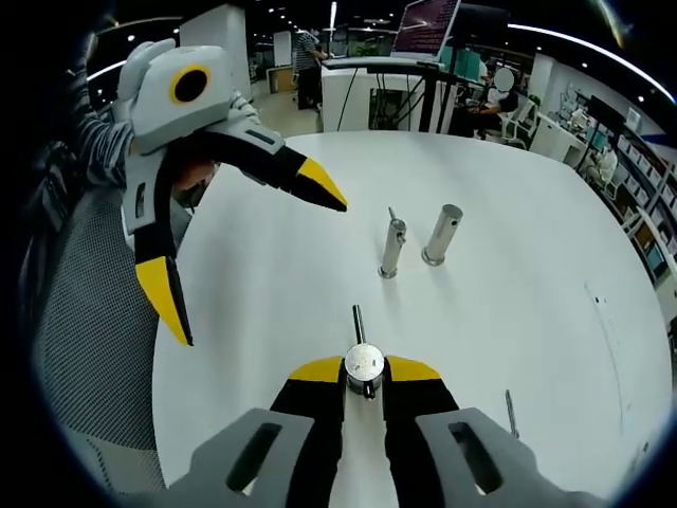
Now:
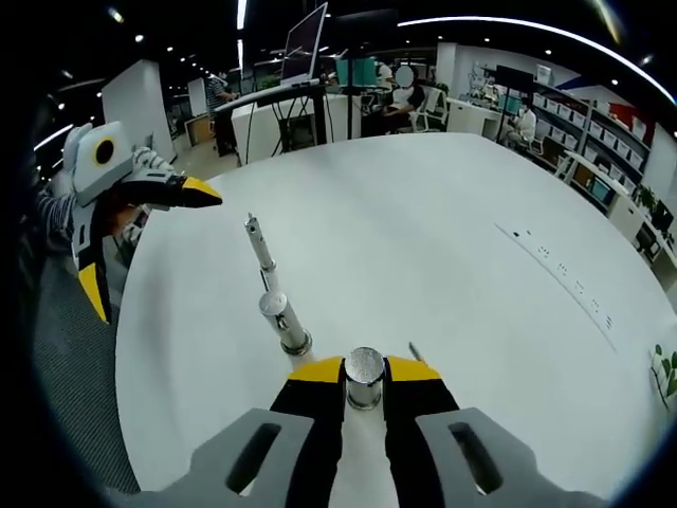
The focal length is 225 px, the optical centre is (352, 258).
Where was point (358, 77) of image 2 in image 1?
[460, 68]
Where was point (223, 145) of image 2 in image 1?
[304, 99]
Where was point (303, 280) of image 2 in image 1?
[426, 301]
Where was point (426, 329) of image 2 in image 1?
[521, 381]
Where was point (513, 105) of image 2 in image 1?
[599, 140]
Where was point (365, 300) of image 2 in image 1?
[482, 339]
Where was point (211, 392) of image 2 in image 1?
hidden
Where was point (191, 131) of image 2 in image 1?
[273, 79]
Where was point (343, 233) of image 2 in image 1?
[467, 253]
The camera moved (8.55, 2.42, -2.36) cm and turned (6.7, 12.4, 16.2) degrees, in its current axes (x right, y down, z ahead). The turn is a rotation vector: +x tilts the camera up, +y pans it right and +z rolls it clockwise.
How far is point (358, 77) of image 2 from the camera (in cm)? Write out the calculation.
Same point in image 1: (460, 68)
Lens distortion: too large to triangulate
Depth by eye: about 128.4 cm
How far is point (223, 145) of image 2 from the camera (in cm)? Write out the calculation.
Same point in image 1: (304, 99)
Lens distortion: too large to triangulate
Depth by eye: about 274.8 cm
